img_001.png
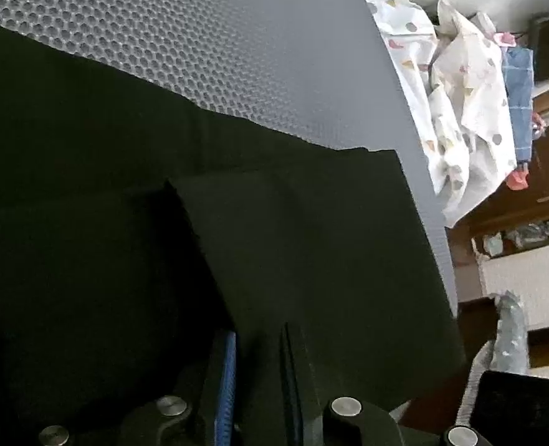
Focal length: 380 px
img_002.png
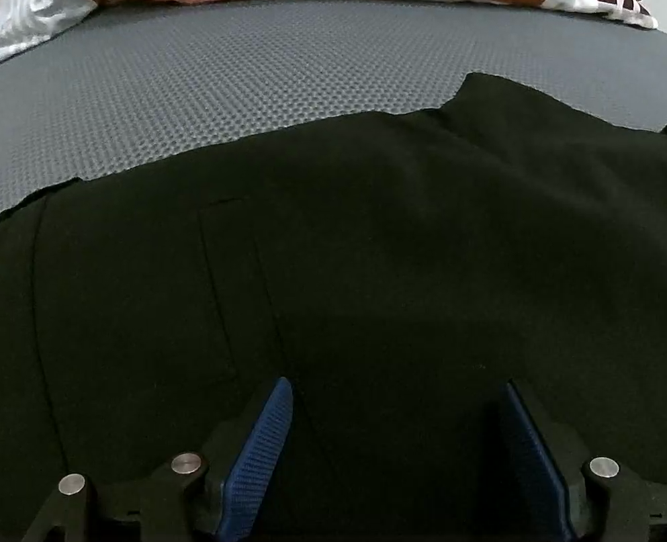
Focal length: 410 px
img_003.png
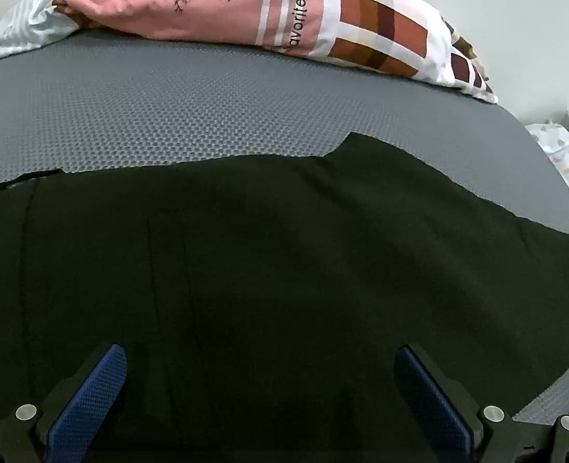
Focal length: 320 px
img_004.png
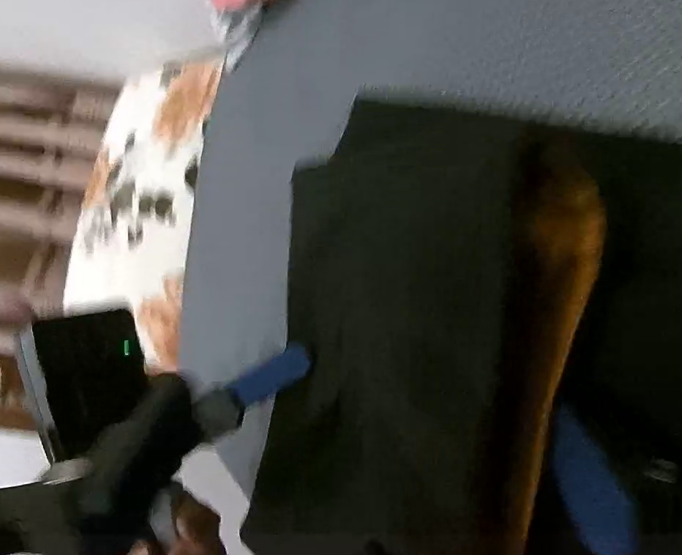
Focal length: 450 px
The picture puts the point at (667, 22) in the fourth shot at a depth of 87 millimeters.
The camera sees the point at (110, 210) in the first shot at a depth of 109 millimeters.
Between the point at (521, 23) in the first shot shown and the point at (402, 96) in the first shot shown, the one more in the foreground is the point at (402, 96) in the first shot shown.
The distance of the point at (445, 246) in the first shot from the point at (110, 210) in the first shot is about 450 millimeters.
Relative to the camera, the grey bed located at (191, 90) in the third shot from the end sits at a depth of 230 millimeters.
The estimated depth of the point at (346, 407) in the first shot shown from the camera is 81 millimeters.
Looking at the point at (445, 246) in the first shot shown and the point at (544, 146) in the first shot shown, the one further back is the point at (544, 146) in the first shot shown.
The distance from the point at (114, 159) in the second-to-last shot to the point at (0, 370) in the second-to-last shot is 156 millimeters.
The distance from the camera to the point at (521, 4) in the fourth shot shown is 141 millimeters.
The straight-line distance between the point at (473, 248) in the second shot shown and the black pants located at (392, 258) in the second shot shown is 31 millimeters.
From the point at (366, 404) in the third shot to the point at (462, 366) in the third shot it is 78 millimeters.
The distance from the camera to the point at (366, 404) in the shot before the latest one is 129 millimeters.
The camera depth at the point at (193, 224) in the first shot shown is 126 millimeters.
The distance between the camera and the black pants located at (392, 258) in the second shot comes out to 138 millimeters.
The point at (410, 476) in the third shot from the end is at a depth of 104 millimeters.
